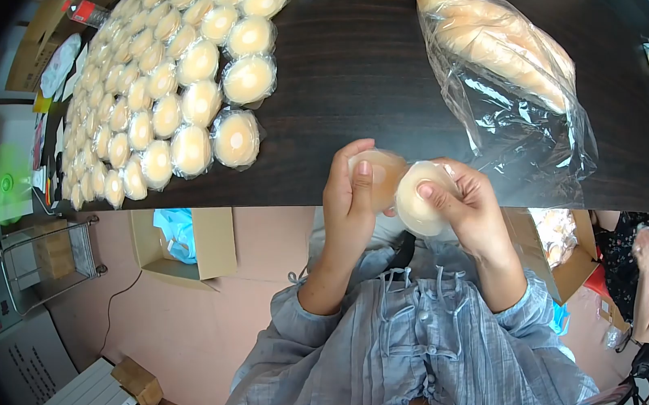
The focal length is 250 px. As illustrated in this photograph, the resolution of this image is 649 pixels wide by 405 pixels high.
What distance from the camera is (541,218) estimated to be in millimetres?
622

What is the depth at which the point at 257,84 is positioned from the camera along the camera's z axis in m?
0.287

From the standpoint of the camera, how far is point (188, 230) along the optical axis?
45.58 inches

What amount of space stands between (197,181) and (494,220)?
1.238ft

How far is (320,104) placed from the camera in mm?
300

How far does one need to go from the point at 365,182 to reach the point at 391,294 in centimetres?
14.3

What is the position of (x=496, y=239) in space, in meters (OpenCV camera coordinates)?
(0.157, 0.032, 0.187)

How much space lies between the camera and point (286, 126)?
1.019 feet

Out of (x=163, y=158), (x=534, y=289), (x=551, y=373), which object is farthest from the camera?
(x=163, y=158)

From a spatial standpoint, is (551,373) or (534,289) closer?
(551,373)

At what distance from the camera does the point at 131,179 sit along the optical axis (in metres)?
0.346

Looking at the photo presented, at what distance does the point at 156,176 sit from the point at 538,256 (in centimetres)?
102.4

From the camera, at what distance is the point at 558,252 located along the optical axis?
0.613 m

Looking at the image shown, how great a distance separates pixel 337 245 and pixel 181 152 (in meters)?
0.250

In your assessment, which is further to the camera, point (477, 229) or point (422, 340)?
point (422, 340)

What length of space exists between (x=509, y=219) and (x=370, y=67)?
72.2cm

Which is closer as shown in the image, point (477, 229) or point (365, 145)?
point (477, 229)

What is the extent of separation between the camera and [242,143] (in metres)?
0.300

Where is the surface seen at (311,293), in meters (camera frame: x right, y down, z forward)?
(-0.016, 0.106, 0.276)

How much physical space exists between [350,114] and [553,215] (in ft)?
2.862

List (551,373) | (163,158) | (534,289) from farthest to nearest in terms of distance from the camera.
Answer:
(163,158)
(534,289)
(551,373)

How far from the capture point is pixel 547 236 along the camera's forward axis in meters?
0.646

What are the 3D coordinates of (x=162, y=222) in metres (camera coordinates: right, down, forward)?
(-0.913, 0.093, 1.178)
